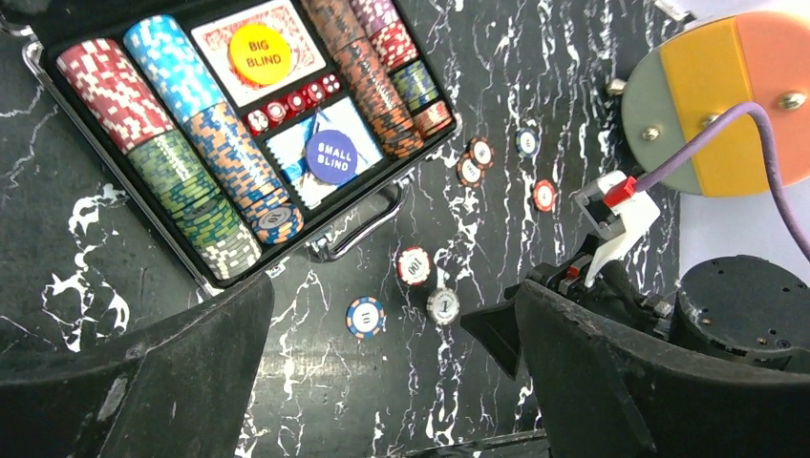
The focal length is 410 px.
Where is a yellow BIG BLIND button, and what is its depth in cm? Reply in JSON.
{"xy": [258, 53], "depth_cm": 32.8}
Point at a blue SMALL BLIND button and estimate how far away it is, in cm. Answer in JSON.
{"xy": [330, 157], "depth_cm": 35.3}
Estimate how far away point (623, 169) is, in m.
0.649
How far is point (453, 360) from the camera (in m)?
0.461
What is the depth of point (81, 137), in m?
0.295
